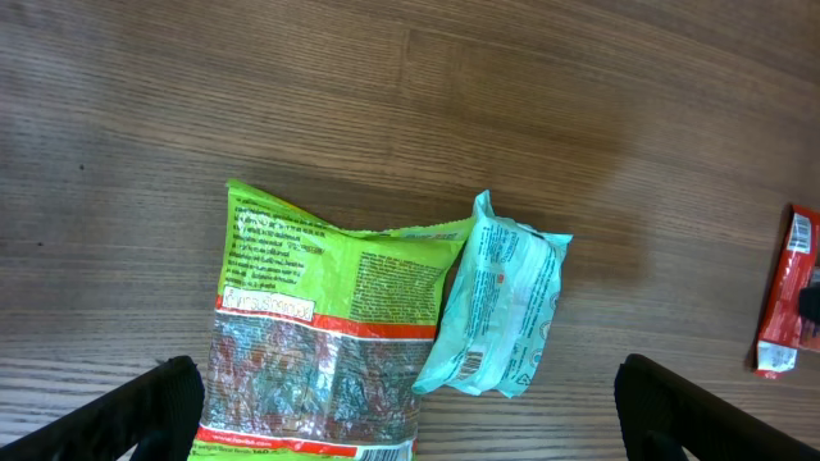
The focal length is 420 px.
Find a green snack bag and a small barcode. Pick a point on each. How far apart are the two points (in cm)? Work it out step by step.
Green snack bag: pixel (328, 293), depth: about 22.9 cm
Small barcode: pixel (798, 245), depth: about 36.3 cm
Difference across the image: about 38.8 cm
Depth difference = 36.3 - 22.9 = 13.4 cm
Straight-line distance = sqrt(difference across the image^2 + depth difference^2) = sqrt(38.8^2 + 13.4^2) = 41.0 cm
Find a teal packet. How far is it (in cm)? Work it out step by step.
Location: (488, 347)
Edge pixels: (469, 394), (525, 226)
Size in pixels = sqrt((525 - 469)^2 + (394 - 226)^2) = 177 px
Physical size: about 11.0 cm
Distance from the camera = focal length * physical size / size in pixels = 420 * 11.0 / 177 = 26.1 cm
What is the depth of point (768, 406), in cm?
36.5
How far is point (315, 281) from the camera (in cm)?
22.8
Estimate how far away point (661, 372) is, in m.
0.082
